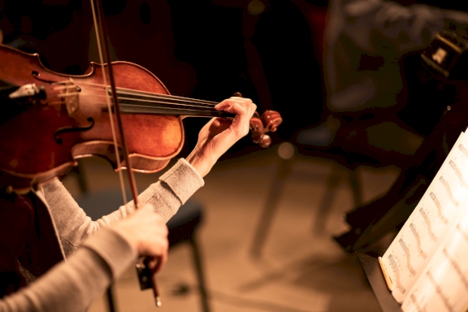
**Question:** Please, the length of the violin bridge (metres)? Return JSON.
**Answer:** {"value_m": 0.047}

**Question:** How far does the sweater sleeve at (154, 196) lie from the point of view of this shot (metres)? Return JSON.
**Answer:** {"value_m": 0.958}

